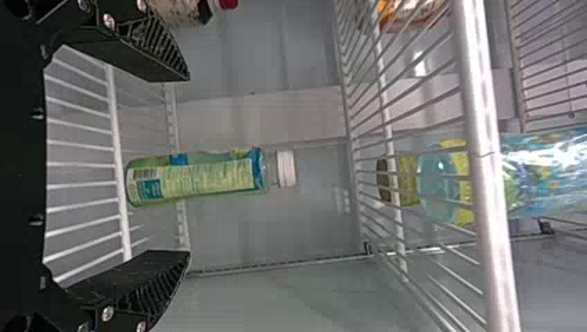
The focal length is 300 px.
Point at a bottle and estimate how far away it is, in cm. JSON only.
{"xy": [200, 179], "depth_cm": 30.9}
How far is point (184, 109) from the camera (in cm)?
48.4
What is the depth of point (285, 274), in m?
0.421
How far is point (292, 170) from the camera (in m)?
0.321
